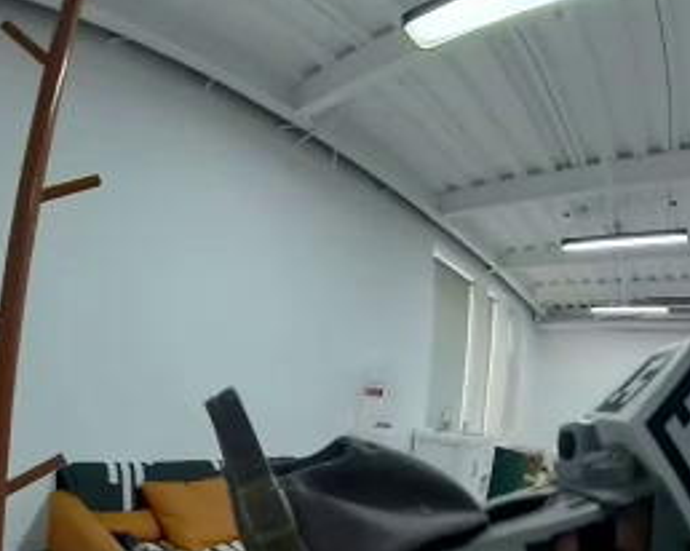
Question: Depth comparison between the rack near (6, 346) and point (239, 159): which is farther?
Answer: point (239, 159)

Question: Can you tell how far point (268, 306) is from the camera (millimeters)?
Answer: 2186mm

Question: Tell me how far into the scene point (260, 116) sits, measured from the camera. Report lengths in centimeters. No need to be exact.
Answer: 237cm

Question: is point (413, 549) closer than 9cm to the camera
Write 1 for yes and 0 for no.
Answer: 0

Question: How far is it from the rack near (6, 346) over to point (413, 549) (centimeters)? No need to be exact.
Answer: 45cm

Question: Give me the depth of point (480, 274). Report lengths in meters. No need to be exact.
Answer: 4.93m

